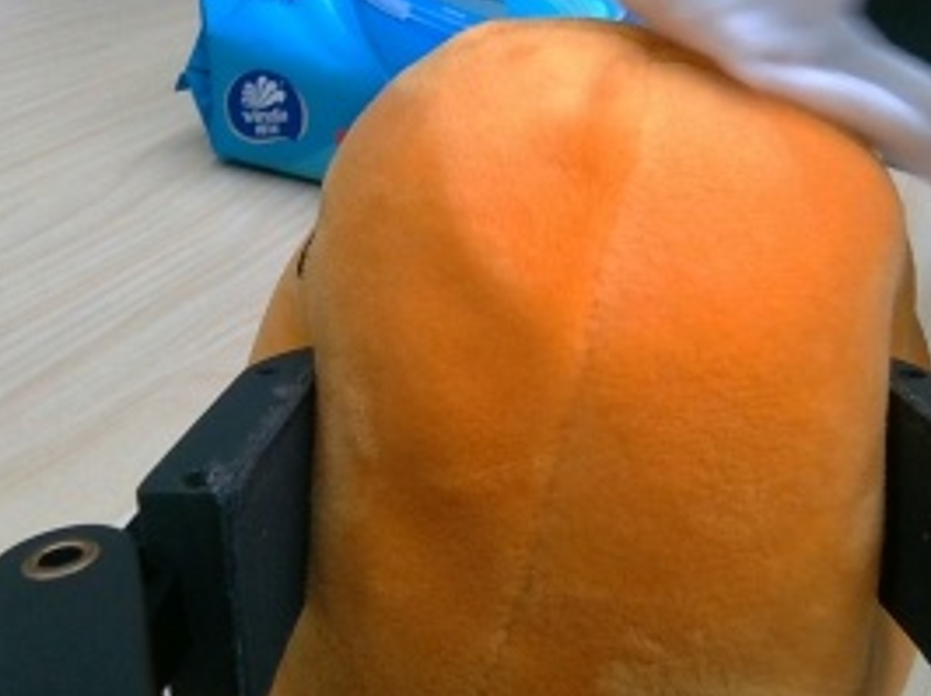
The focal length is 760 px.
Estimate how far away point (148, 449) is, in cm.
20.2
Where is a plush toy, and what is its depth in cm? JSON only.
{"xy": [610, 382], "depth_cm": 7.1}
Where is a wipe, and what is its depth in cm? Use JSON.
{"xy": [820, 33], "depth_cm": 9.0}
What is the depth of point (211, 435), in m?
0.07
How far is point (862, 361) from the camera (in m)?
0.08
